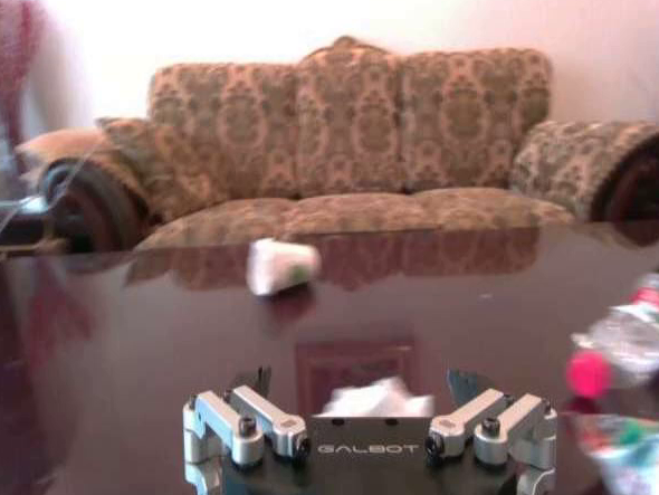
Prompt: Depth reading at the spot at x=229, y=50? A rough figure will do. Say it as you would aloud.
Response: Seven feet

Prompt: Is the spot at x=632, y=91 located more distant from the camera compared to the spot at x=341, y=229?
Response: Yes

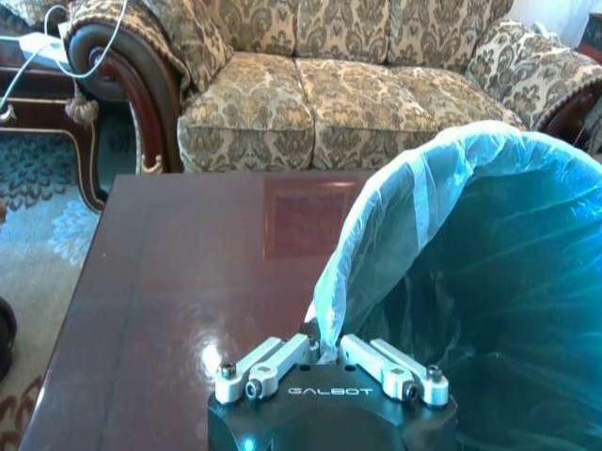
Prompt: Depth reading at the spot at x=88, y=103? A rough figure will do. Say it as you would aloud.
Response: Three feet

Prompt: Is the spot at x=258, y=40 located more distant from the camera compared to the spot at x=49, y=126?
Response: Yes

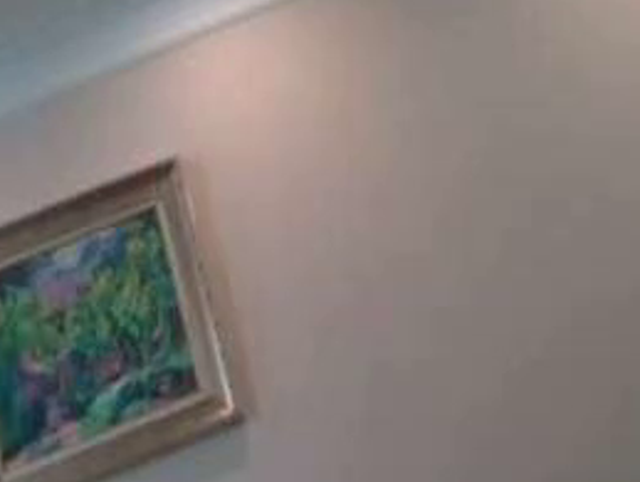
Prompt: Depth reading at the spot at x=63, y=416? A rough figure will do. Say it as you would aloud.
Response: Seven feet

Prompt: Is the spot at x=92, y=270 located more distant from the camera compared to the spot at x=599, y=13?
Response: No

